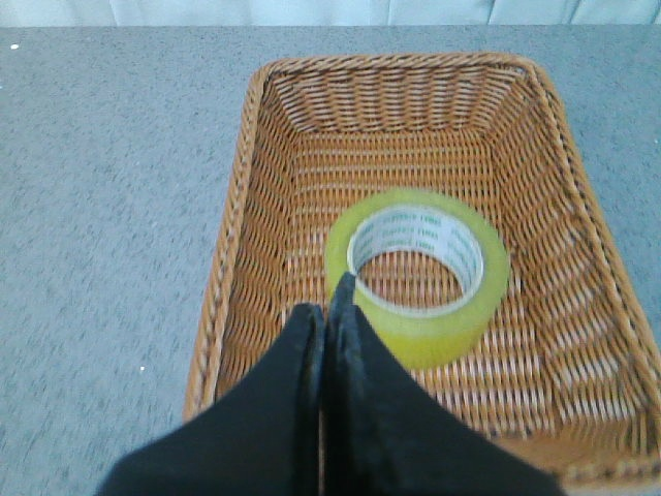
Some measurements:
**When you look at this photo, can you tell me which of the two, point 126,179 or point 551,391, is positioned farther away from the camera that took it?**
Point 126,179.

**When you look at this photo, can you tell me which of the two, point 458,29 or point 120,422, is positioned farther away from the camera that took it?**
Point 458,29.

**When you look at this photo, can you tell me which of the two, point 139,269 or point 565,410, is positioned farther away from the camera that took it?**
Point 139,269.

**Point 376,234 is how far from the camera?**
About 34.2 cm.

